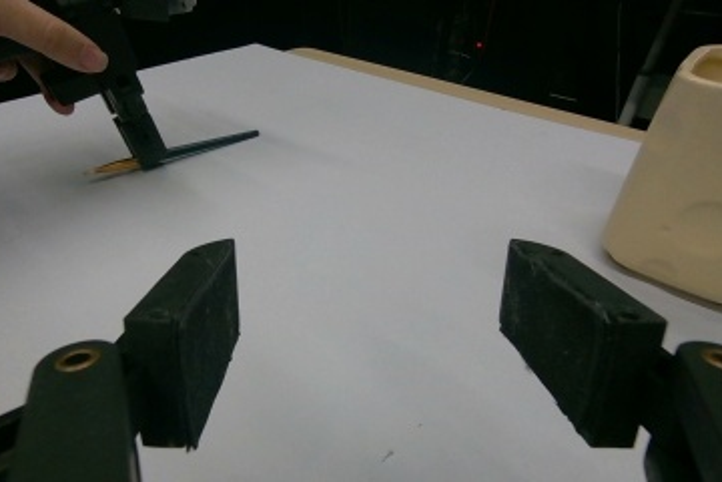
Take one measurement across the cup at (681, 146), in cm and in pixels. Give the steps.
Actual size ~ 11.5 cm
Opposite edges: (681, 65), (681, 290)
Apparent size = 290 - 65 = 225 px
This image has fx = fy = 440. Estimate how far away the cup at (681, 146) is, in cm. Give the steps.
Distance = focal length * actual size / apparent size = 440 * 11.5 / 225 = 22.5 cm
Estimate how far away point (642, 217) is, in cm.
22.9
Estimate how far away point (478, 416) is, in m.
0.183
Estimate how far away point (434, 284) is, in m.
0.248
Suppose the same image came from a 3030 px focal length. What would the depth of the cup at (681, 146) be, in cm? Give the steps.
Distance = focal length * actual size / apparent size = 3030 * 11.5 / 225 = 154.9 cm
